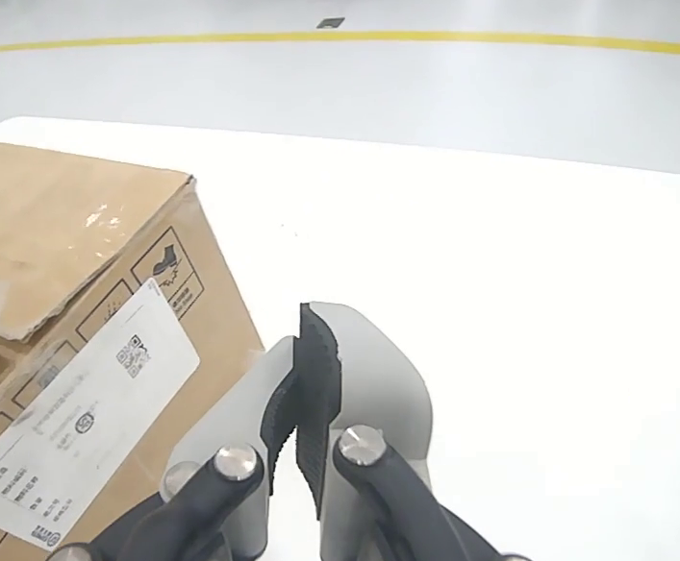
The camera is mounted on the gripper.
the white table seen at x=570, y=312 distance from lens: 347 millimetres
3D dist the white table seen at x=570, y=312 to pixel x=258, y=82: 1959 millimetres
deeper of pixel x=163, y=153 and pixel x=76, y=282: pixel x=163, y=153
